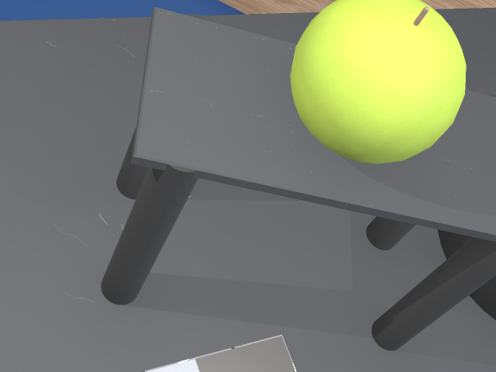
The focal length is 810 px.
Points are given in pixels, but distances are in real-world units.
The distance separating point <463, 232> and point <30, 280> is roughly 10.0 inches.
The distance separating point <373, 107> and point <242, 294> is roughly 8.4 inches.
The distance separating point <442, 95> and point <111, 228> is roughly 9.8 inches.
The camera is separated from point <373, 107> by 14.0 inches.
